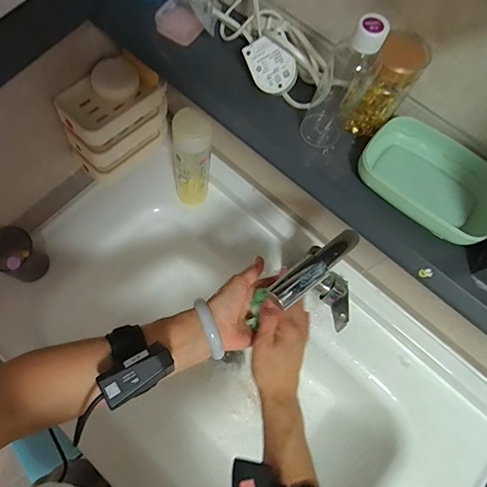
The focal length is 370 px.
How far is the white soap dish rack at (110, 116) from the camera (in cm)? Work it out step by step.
Edge pixels: (76, 155), (164, 81)
Actual size ≈ 17.3 cm
Size in the image = sqrt((164 - 76)^2 + (155 - 81)^2) = 115 px
Distance from the camera = focal length * actual size / size in the image = 370 * 17.3 / 115 = 55.7 cm
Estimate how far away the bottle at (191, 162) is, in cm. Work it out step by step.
Edge pixels: (191, 107), (191, 205)
Actual size ≈ 16.1 cm
Size in the image = 205 - 107 = 98 px
Distance from the camera = focal length * actual size / size in the image = 370 * 16.1 / 98 = 60.8 cm
